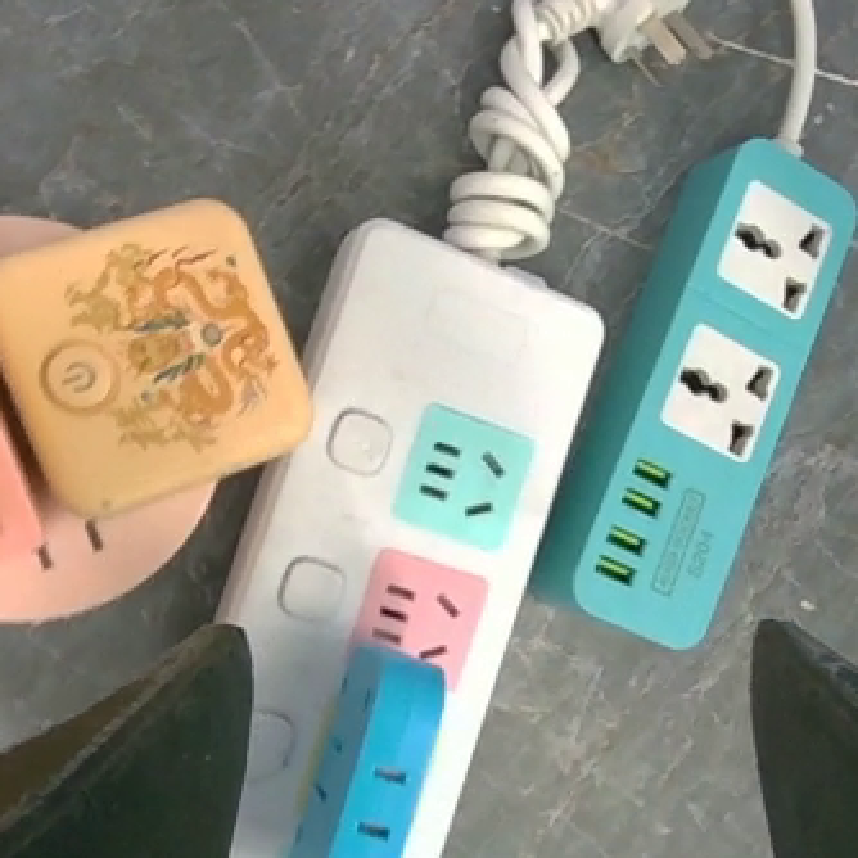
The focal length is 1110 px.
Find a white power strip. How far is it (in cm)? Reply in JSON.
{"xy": [399, 515], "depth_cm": 30.6}
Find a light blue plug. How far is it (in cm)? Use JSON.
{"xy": [687, 414], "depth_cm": 33.8}
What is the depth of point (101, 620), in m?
0.31
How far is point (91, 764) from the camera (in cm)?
9.5
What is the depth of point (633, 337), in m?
0.35
